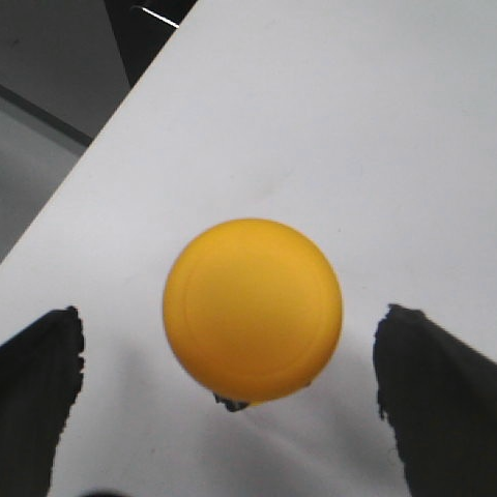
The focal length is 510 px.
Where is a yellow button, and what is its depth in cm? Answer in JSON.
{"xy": [254, 304], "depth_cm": 10.8}
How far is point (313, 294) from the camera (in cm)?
10.9
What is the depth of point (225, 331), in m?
0.106
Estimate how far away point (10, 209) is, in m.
0.998
